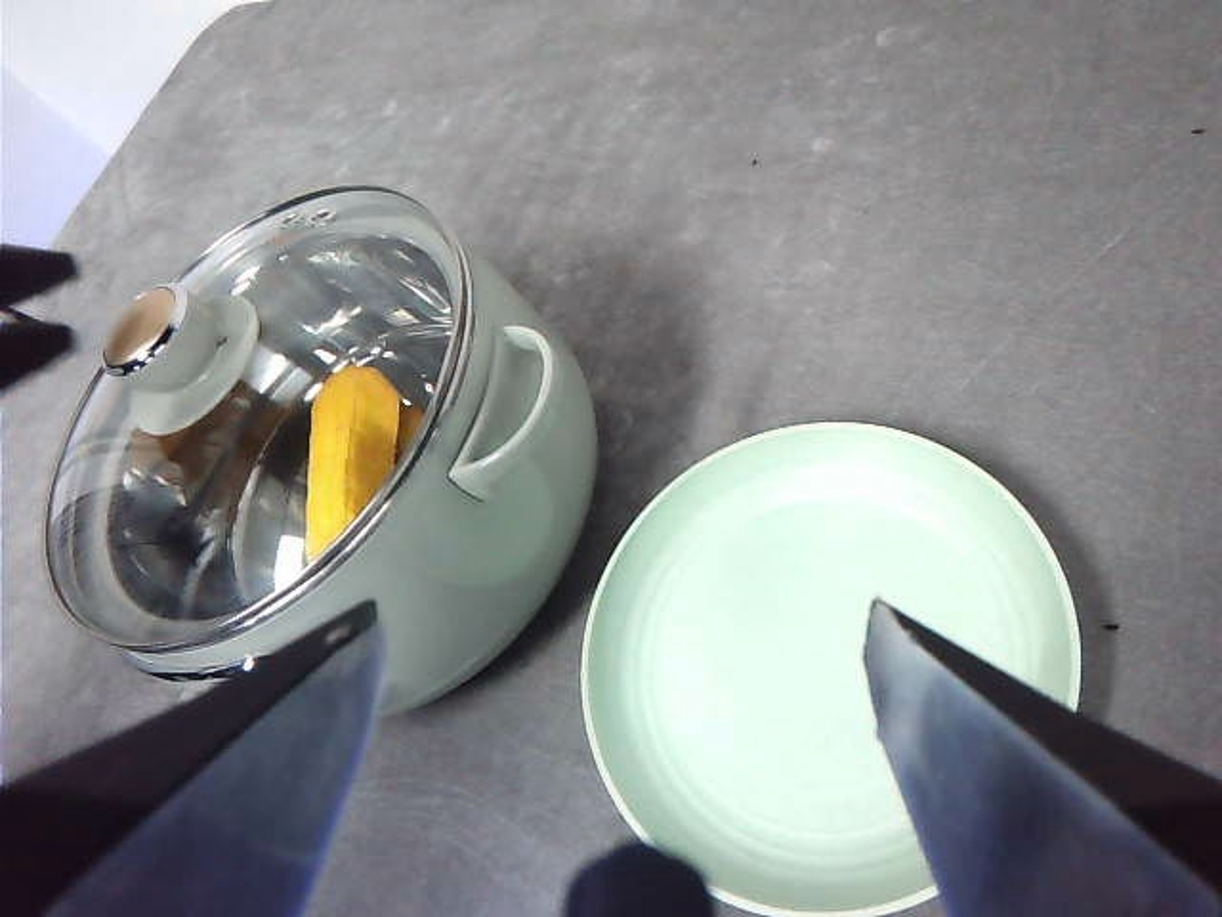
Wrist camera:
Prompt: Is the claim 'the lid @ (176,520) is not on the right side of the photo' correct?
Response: yes

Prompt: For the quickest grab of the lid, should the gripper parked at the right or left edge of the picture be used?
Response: left

